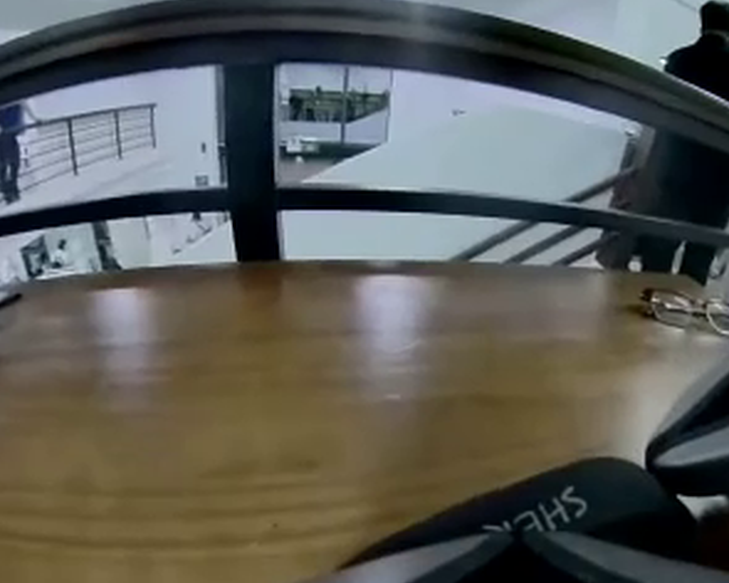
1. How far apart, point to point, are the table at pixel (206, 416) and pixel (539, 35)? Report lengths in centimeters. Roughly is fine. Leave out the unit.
50
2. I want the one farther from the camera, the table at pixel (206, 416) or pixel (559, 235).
pixel (559, 235)
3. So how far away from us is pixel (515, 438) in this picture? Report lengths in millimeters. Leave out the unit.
190
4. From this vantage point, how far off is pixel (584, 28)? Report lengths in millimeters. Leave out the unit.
2589
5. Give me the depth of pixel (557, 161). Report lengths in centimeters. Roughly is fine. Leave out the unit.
192
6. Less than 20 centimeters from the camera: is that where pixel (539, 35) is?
nope
